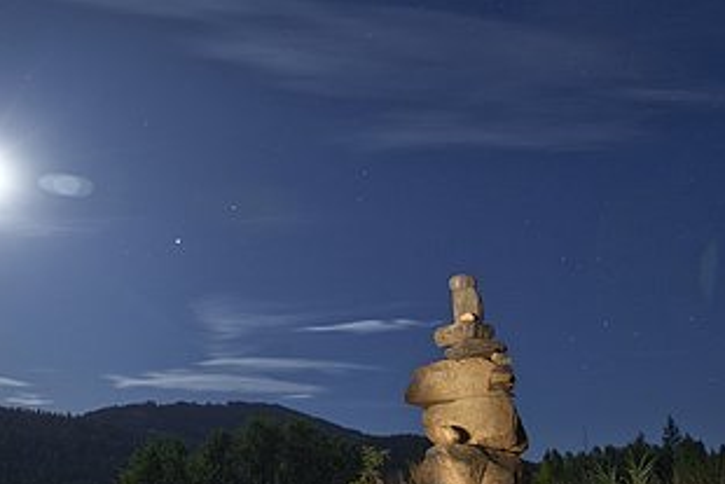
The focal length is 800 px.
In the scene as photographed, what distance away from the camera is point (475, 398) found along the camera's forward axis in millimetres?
11769

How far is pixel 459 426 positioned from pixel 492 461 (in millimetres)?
701

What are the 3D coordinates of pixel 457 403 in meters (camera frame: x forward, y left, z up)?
(11.86, -1.36, -2.38)

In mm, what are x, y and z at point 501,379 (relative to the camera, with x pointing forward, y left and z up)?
(11773, -1986, -2018)

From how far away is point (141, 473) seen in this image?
6421 centimetres

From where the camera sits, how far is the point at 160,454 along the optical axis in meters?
67.2

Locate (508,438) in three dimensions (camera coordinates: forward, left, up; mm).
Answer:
(11624, -2056, -2819)

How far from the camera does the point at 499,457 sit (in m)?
11.5

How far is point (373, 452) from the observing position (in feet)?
77.5

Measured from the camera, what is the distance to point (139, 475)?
209 ft

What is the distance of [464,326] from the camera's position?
40.5 ft

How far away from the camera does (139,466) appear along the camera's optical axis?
6437cm

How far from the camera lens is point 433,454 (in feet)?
37.6
